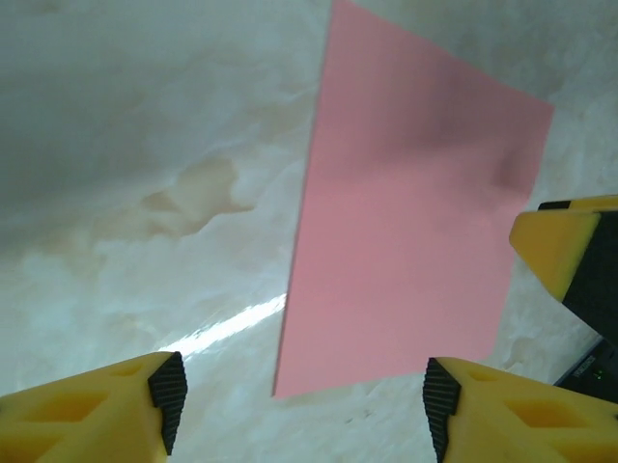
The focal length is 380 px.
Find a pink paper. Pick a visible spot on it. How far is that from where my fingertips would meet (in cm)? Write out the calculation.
Where the fingertips would meet: pixel (305, 373), depth ≈ 9.4 cm
Pink paper: pixel (428, 149), depth ≈ 22.3 cm
Forward = object depth - fingertip depth = 22.3 - 9.4 = 12.9 cm
Right of the fingertips ≈ 7.3 cm
Down from the fingertips ≈ -8.5 cm
Straight-line distance = √(forward² + right² + down²) = √(12.9² + 7.3² + (-8.5)²) = 17.1 cm
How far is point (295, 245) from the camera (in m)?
0.183
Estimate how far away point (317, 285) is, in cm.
19.4
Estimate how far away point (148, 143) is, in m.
0.140
